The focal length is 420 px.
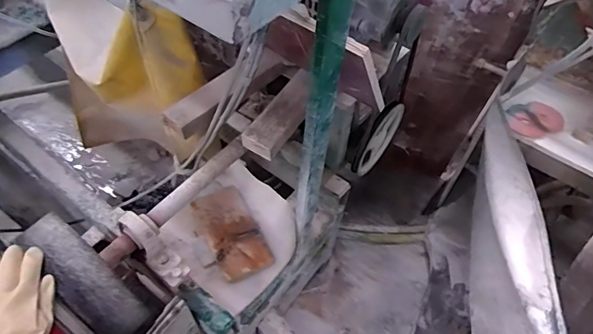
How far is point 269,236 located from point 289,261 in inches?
3.24

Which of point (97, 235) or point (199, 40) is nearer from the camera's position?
point (97, 235)

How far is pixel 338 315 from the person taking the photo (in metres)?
1.329

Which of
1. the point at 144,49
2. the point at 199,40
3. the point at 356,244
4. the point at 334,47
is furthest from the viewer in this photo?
the point at 356,244

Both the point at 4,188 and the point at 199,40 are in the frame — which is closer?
the point at 4,188

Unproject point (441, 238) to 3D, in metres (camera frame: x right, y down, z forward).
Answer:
(0.496, 0.246, 1.442)

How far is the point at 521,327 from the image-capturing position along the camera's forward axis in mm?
823

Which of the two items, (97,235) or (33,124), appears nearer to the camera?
(97,235)

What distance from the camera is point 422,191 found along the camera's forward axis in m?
1.587

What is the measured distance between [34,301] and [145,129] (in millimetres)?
823

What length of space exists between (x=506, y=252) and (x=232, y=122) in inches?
29.02

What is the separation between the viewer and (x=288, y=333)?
1036mm

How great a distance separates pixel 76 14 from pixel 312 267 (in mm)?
888

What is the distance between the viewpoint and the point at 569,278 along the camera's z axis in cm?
92.2

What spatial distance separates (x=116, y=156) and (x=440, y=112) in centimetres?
116.1

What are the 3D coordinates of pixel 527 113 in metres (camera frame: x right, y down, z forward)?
(0.509, -0.118, 0.928)

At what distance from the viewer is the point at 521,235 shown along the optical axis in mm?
829

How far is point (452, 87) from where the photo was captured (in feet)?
4.179

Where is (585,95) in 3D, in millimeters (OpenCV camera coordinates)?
(681, -169, 991)

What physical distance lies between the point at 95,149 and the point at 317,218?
936mm

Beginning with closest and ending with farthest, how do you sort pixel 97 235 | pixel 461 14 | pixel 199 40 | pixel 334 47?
pixel 334 47, pixel 97 235, pixel 461 14, pixel 199 40

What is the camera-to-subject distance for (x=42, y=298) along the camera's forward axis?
586 mm

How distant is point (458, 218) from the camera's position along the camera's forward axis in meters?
1.467
